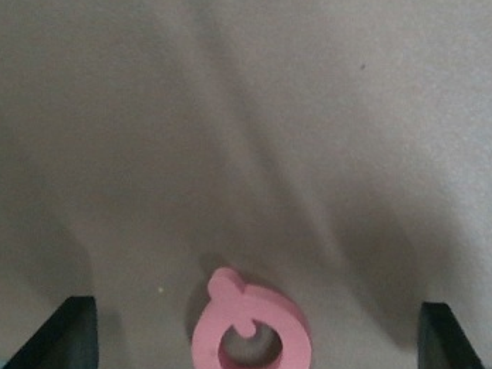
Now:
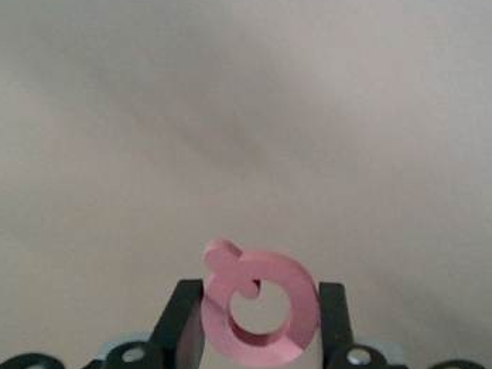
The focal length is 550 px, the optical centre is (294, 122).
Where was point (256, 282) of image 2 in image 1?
moved
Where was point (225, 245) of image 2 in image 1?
moved
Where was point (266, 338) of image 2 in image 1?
moved
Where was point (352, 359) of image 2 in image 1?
on the gripper
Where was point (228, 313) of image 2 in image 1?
moved
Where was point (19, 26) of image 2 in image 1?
out of view
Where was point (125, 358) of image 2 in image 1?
on the gripper
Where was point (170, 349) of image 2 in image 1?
on the gripper
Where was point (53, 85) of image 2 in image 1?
out of view
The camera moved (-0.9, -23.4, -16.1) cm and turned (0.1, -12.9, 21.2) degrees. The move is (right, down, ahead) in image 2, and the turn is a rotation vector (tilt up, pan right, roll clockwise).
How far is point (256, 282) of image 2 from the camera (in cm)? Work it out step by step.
Same point in image 1: it moved, so can't triangulate
Depth by eye ≈ 14.5 cm
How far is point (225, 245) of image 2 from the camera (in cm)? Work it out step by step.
Same point in image 1: it moved, so can't triangulate
Depth by eye ≈ 14.5 cm
